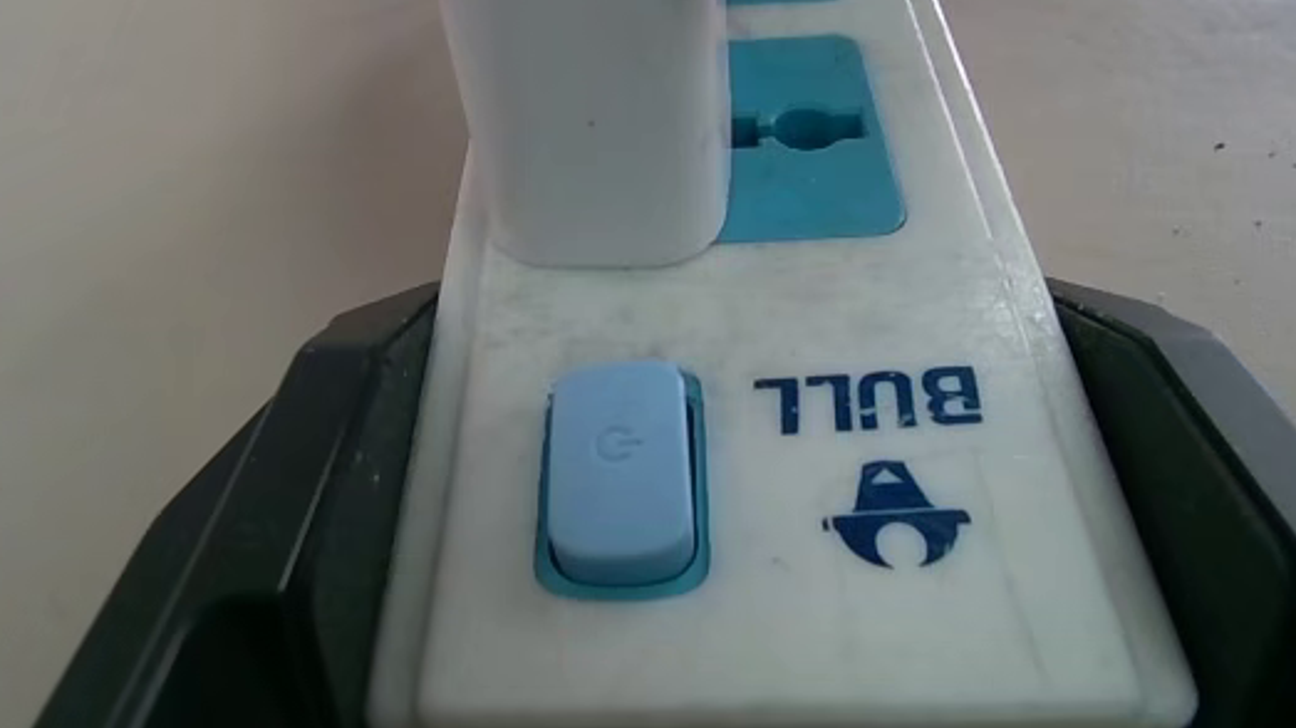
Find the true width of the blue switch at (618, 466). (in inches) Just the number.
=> 0.4
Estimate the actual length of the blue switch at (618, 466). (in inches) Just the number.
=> 0.7
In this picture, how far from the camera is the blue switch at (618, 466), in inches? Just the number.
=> 3.0
